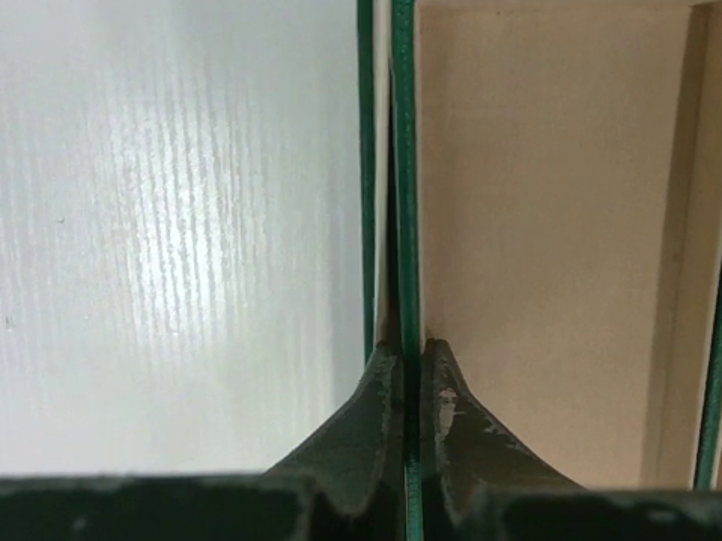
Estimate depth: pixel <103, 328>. 217 mm
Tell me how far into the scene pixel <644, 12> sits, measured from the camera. 127 mm
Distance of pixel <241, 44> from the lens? 191 mm
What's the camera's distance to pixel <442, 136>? 136 mm
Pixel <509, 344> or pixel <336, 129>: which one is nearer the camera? Pixel <509, 344>
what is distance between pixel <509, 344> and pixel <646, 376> 34 mm
